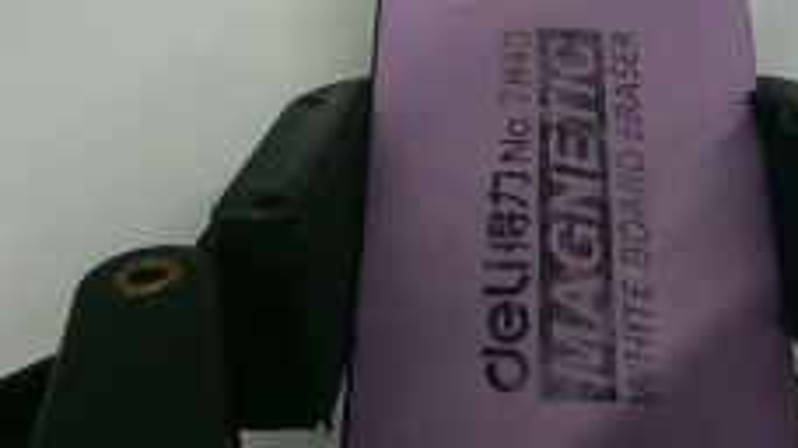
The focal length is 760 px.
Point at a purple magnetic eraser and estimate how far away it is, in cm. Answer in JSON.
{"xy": [575, 400], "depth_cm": 7.6}
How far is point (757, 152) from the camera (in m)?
0.09
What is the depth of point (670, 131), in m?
0.09
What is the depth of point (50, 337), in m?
0.12
